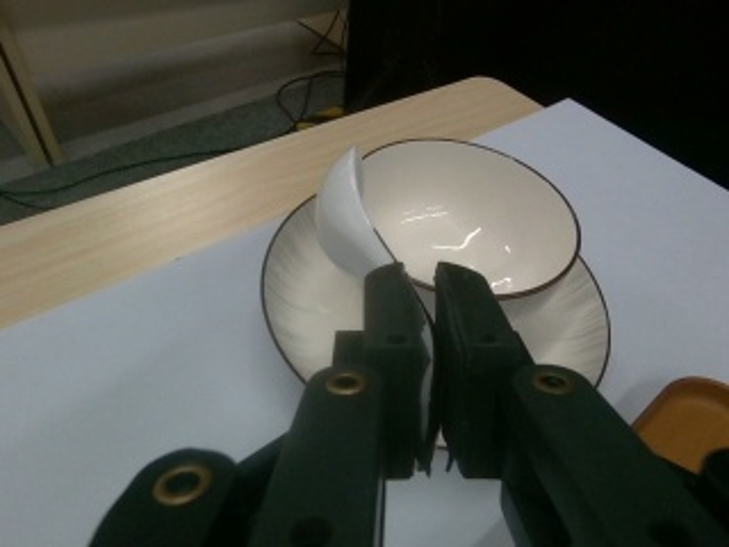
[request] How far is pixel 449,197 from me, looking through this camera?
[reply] 275 mm.
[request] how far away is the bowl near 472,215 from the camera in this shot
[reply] 278 mm.
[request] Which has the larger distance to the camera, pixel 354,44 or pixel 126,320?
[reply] Pixel 354,44.
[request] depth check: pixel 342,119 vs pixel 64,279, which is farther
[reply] Pixel 342,119.
